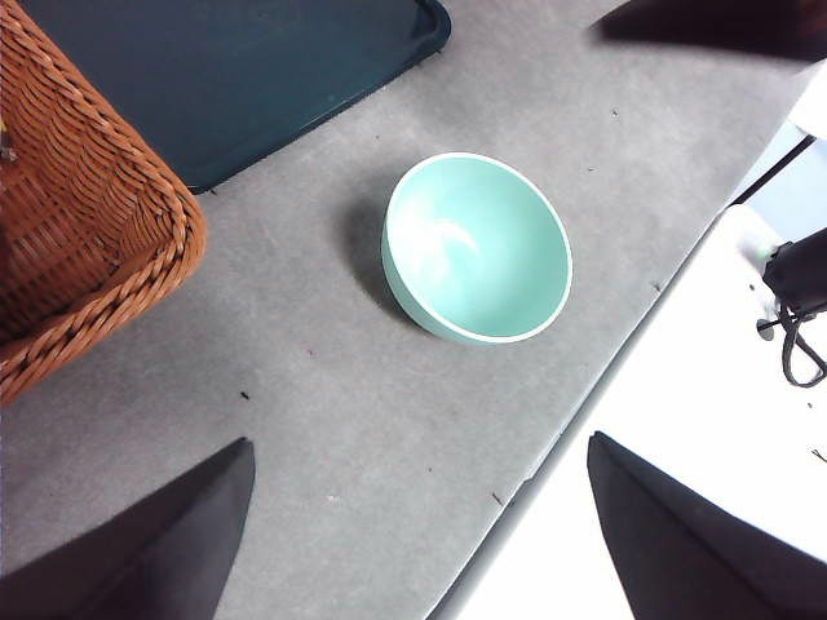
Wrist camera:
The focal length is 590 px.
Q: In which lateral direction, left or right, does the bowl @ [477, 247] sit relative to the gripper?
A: right
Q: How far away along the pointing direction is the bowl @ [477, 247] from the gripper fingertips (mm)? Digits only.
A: 285
